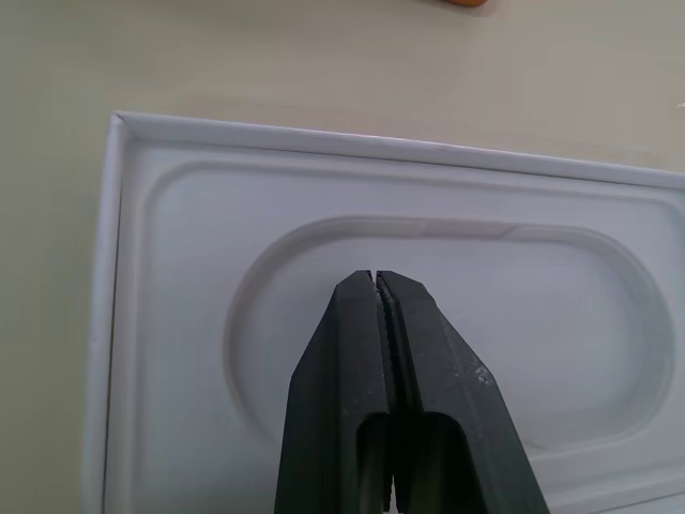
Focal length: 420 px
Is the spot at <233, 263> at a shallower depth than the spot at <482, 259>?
Yes.
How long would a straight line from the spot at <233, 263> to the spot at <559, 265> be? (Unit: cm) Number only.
9.4
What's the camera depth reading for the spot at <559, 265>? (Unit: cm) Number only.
12.4
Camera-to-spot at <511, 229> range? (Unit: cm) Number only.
11.9
